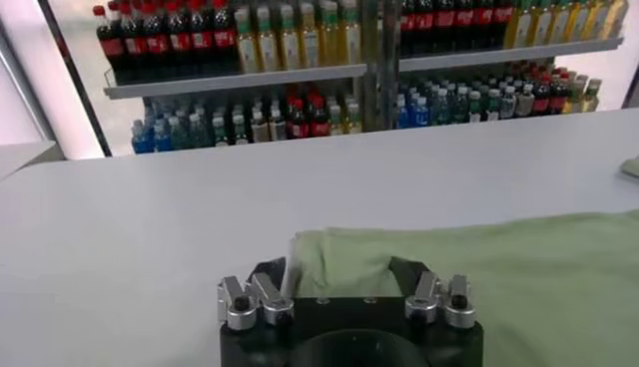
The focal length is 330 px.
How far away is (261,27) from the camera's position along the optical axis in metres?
1.091

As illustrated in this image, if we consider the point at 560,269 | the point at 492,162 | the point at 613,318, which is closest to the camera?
the point at 613,318

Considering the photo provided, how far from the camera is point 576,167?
327mm

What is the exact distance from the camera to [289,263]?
0.237m

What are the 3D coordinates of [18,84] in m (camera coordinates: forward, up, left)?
(1.609, 0.514, 1.483)

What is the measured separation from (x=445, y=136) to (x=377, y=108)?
2.681ft

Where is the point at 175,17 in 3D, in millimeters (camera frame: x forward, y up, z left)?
(1044, 547, 462)

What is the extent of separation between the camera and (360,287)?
0.215 meters

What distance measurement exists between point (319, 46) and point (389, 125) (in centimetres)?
37.4

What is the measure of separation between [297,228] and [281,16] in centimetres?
103.9

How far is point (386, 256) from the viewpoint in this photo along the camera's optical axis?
0.776ft

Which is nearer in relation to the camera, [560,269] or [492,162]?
[560,269]

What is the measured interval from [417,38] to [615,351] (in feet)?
3.957

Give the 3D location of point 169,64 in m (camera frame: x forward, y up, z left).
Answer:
(1.113, 0.423, 0.512)

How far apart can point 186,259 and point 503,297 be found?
0.720 ft

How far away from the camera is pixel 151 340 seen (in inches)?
7.52

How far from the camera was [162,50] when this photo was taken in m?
1.075

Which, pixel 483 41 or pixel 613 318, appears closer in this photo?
pixel 613 318

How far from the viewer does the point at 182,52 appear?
1.090m

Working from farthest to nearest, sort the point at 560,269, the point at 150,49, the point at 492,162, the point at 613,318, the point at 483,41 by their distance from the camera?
the point at 483,41 > the point at 150,49 > the point at 492,162 > the point at 560,269 > the point at 613,318

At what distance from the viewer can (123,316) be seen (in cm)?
20.7

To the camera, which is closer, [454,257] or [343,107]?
[454,257]

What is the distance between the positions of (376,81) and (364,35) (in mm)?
159
